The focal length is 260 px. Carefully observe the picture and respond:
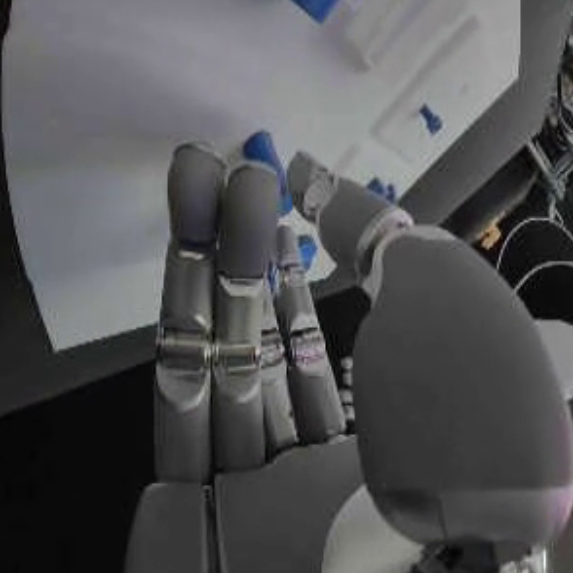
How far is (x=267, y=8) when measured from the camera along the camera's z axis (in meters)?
0.091

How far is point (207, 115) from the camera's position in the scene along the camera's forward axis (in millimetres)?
121

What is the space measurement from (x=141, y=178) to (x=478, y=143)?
0.433m

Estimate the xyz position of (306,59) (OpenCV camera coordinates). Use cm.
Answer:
(0.6, -9.6, 11.9)

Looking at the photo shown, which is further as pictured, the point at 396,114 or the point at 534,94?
the point at 534,94

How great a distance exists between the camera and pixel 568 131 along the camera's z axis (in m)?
0.858

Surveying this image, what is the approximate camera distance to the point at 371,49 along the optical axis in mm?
126

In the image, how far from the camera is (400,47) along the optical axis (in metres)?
0.131

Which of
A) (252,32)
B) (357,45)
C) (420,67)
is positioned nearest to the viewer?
(252,32)

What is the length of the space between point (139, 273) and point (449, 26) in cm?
26.4

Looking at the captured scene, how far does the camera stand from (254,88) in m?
0.122

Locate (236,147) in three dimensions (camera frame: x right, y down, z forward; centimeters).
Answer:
(-3.1, -6.5, 14.6)

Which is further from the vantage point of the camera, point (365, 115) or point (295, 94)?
point (365, 115)

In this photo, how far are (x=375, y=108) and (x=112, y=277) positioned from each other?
8.50 inches

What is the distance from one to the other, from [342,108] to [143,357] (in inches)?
12.16

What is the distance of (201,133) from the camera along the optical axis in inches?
5.01

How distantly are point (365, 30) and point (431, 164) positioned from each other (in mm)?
239

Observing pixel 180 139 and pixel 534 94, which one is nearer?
pixel 180 139

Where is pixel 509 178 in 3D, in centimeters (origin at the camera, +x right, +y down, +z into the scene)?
(108.5, -44.9, 93.5)

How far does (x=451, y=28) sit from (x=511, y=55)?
12.4 cm

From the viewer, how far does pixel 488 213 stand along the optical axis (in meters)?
1.069

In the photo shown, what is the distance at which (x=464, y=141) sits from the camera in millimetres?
282

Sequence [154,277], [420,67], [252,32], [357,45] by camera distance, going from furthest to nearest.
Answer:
1. [154,277]
2. [420,67]
3. [357,45]
4. [252,32]
